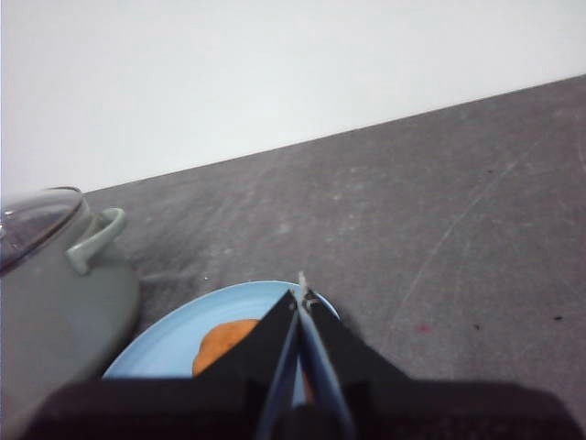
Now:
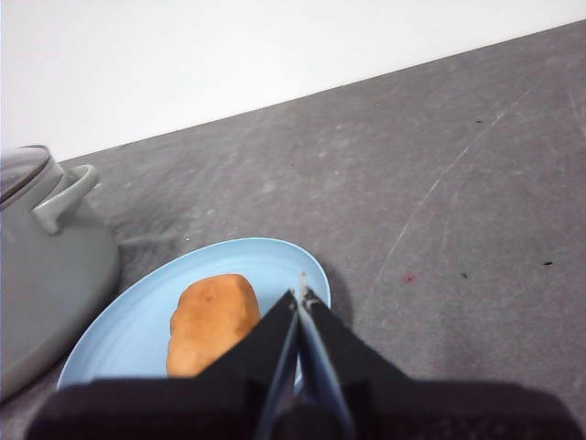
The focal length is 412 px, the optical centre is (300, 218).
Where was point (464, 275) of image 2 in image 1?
[477, 327]
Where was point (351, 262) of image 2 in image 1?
[365, 308]
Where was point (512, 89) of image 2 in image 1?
[521, 140]
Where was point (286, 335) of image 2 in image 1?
on the gripper
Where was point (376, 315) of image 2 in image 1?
hidden
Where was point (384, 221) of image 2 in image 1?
[397, 268]
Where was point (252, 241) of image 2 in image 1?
[269, 284]
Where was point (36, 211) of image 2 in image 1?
[69, 252]
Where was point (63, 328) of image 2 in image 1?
[87, 365]
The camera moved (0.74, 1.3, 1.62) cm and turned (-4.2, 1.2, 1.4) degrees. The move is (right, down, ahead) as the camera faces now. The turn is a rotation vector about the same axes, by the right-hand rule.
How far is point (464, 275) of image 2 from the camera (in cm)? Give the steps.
Same point in image 1: (477, 327)
Lens distortion: small
Without the rotation = (477, 327) rotated by (4.2, -1.2, -1.4) degrees = (466, 290)
Shift in y = 290 − 275 = 15 px
Pixels from centre = 290 − 218 = 72 px
Depth = (focal length × move down − pixels from centre × move ahead) / shift = (412 × 1.3 − 72 × 1.62) / 15 = (535.6 − 116.64) / 15 = 418.96 / 15 = 27.9 cm
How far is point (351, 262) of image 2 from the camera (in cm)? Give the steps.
Same point in image 1: (365, 308)
Lens distortion: small
Without the rotation = (365, 308) rotated by (4.2, -1.2, -1.4) degrees = (357, 275)
Shift in y = 275 − 262 = 13 px
Pixels from centre = 275 − 218 = 57 px
Depth = (focal length × move down − pixels from centre × move ahead) / shift = (412 × 1.3 − 57 × 1.62) / 13 = (535.6 − 92.34) / 13 = 443.26 / 13 = 34.1 cm
